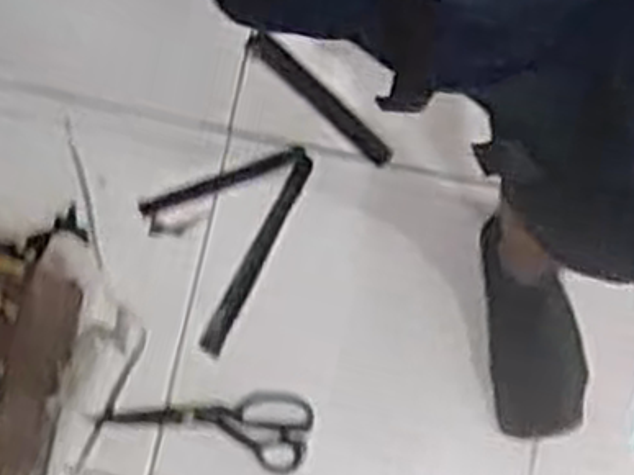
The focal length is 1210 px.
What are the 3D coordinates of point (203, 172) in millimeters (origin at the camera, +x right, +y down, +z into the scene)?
(-129, -75, 1375)

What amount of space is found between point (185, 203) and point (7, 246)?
20.0cm

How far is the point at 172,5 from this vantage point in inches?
55.02

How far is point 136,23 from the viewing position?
1.39 metres

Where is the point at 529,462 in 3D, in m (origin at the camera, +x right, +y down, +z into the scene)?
(0.227, 0.239, 1.310)

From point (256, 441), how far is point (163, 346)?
14.6 cm

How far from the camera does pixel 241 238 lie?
1.36 m

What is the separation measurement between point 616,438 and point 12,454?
62.6 cm

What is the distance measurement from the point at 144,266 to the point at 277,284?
15.0cm

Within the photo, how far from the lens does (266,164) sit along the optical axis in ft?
4.50

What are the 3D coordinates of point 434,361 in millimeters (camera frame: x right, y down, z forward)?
(128, 133, 1329)

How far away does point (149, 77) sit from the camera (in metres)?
1.39

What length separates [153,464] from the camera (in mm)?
1309

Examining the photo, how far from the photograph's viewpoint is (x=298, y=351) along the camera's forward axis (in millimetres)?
1325

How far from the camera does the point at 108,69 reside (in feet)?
4.54

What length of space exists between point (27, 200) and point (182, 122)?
0.639 feet

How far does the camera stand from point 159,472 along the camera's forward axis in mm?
1305

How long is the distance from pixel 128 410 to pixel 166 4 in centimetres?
46.5
